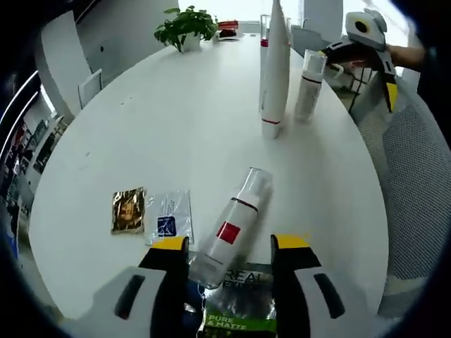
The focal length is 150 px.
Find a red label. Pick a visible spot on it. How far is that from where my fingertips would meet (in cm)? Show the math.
Where the fingertips would meet: pixel (226, 226), depth ≈ 12.4 cm
Red label: pixel (232, 227), depth ≈ 11.7 cm
Ahead = object depth - fingertip depth = 11.7 - 12.4 = -0.7 cm
Right of the fingertips ≈ 0.6 cm
Down from the fingertips ≈ -0.2 cm
Total distance = sqrt(ahead^2 + right^2 + down^2) = sqrt((-0.7)^2 + 0.6^2 + (-0.2)^2) = 0.9 cm
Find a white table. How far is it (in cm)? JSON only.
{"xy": [175, 127], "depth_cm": 24.2}
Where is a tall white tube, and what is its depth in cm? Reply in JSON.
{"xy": [273, 70], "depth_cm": 11.9}
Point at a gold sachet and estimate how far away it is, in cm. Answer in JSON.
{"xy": [128, 210], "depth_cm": 16.2}
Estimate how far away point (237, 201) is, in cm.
13.0
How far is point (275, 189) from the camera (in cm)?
16.6
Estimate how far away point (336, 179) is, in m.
0.163
